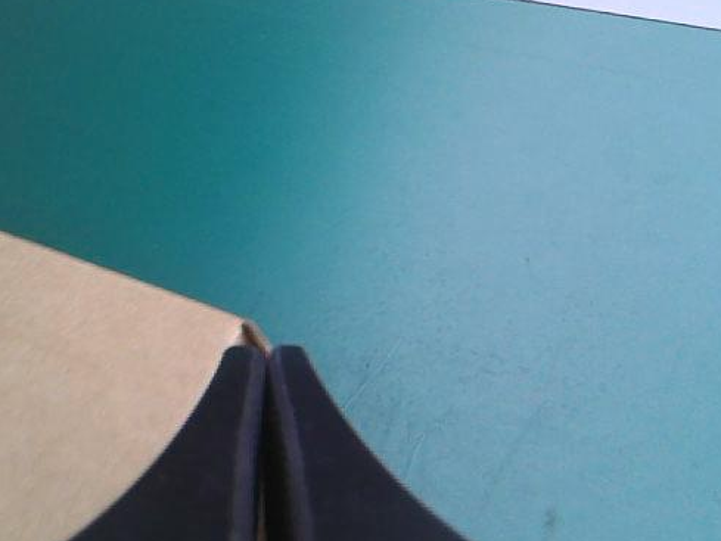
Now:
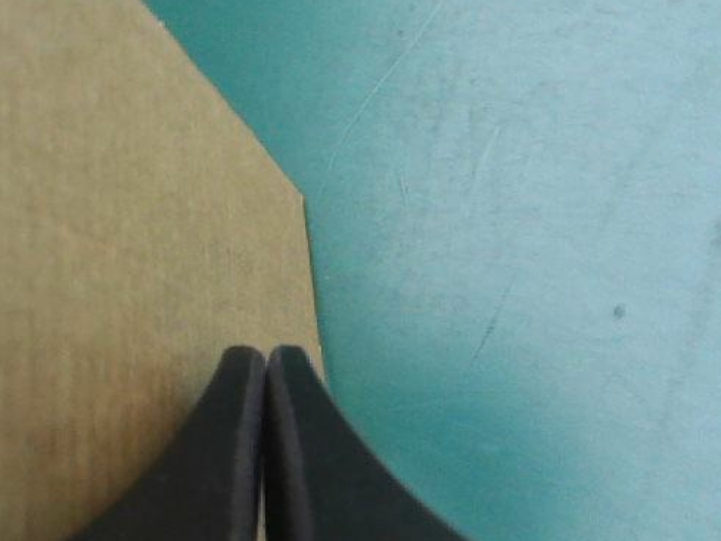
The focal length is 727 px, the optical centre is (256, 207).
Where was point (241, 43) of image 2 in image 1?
hidden
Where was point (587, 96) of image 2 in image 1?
[475, 423]
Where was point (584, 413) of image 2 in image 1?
out of view
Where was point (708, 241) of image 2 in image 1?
[542, 522]
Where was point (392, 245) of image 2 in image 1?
hidden
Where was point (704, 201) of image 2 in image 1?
[540, 497]
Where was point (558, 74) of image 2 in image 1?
[458, 407]
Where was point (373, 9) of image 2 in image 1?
[351, 350]
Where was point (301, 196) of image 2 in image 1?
hidden
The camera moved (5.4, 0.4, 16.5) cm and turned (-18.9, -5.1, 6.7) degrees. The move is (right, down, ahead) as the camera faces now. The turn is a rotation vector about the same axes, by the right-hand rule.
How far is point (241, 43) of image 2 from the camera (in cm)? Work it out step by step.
Same point in image 1: hidden, so can't triangulate
Estimated depth: about 27.1 cm
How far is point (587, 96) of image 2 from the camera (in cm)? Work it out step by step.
Same point in image 1: (475, 423)
Lens distortion: small
With the camera's turn undone = (475, 423) rotated by (18.9, 5.1, -6.7) degrees = (549, 150)
Parallax in y = 150 - 96 = 54 px
Pixels from centre = 150 - 207 = -57 px
Depth = (focal length * move down - pixels from centre * move ahead) / parallax = (727 * 0.4 - (-57) * 16.5) / 54 = (290.8 - (-940.5)) / 54 = 1231.3 / 54 = 22.8 cm
